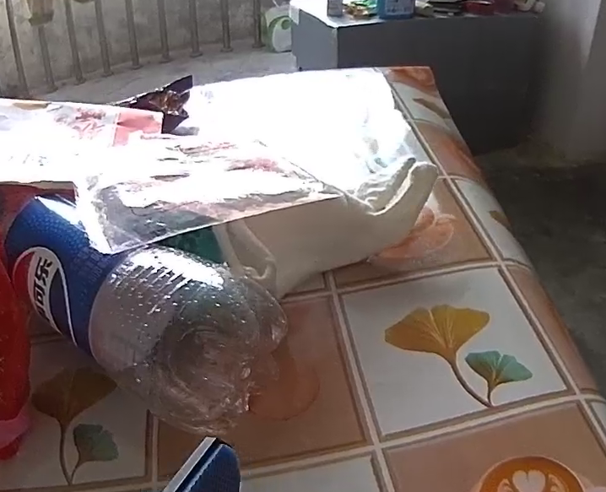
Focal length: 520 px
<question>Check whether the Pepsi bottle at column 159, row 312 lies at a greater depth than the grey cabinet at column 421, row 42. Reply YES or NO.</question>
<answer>NO</answer>
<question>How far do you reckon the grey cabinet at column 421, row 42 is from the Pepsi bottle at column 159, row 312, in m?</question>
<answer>1.068 m</answer>
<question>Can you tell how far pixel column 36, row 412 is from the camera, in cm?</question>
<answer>24.0 cm</answer>
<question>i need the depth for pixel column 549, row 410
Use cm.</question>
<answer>20.0 cm</answer>
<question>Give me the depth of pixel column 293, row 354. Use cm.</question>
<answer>25.1 cm</answer>
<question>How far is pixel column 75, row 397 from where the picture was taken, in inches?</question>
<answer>9.7 in</answer>
